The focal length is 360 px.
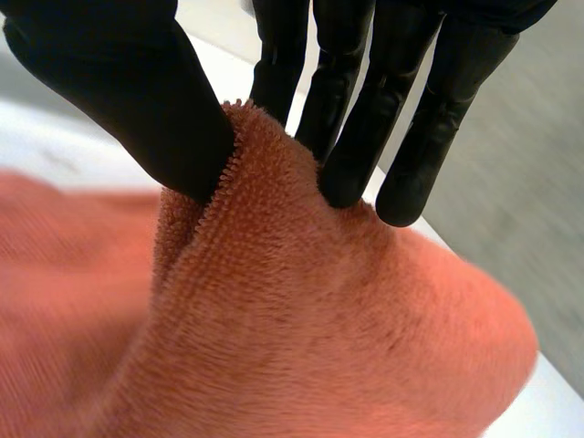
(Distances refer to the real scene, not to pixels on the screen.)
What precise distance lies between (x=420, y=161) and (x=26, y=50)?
107mm

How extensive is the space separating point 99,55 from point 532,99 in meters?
0.732

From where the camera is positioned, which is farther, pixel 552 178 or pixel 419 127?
pixel 552 178

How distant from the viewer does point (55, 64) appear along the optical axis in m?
0.065

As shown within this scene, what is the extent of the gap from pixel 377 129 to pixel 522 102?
2.141 ft

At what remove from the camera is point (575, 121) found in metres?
0.569

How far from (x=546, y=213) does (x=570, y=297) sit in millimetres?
140

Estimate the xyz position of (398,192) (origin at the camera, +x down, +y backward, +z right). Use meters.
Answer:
(-0.008, -0.122, 0.037)

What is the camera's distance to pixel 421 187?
4.78 inches

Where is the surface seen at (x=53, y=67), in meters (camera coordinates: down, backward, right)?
(-0.027, -0.065, -0.043)

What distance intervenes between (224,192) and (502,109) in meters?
0.708

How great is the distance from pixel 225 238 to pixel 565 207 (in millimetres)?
664

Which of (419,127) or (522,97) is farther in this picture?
(522,97)

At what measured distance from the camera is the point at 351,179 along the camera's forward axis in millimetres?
119

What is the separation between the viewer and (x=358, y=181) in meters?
0.120

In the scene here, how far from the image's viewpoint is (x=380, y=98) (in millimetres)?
119

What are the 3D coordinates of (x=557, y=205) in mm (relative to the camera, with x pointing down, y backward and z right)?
(-17, -584, 441)

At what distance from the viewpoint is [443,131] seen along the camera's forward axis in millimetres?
116

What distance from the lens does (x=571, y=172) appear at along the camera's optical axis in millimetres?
571

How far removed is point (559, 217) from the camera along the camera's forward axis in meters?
0.581
